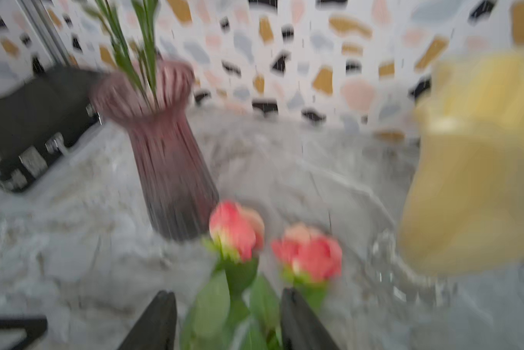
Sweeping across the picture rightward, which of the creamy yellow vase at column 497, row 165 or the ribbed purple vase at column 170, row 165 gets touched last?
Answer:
the creamy yellow vase
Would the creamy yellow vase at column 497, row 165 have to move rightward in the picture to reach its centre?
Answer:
no
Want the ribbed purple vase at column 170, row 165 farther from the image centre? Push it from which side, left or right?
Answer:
right
